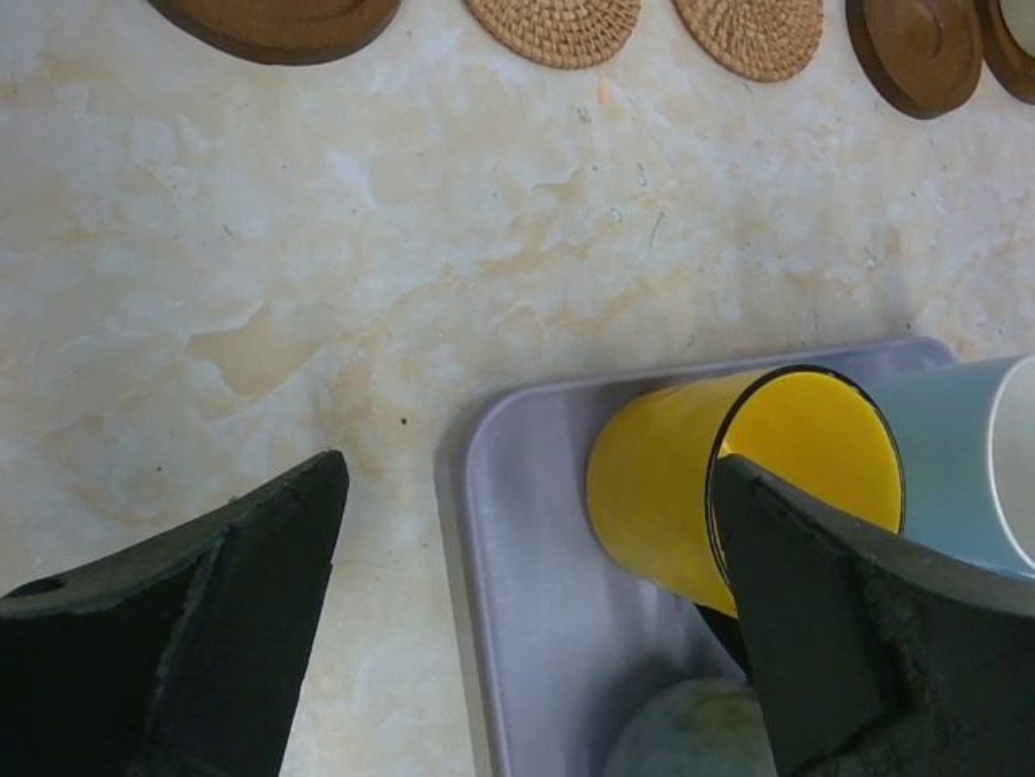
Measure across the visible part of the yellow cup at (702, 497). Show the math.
True span ≈ 11.2 cm
Edges: (605, 547), (877, 410)
Span in pixels = √((877 − 605)² + (547 − 410)²) = 305 px
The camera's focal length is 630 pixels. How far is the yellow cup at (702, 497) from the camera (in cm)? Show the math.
Depth = focal length × true span ÷ span in pixels = 630 × 11.2 ÷ 305 = 23.1 cm
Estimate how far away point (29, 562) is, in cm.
19.0
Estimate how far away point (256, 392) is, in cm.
22.0
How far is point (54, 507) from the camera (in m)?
0.194
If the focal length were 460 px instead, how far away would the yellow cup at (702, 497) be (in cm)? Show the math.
Depth = focal length × true span ÷ span in pixels = 460 × 11.2 ÷ 305 = 16.9 cm
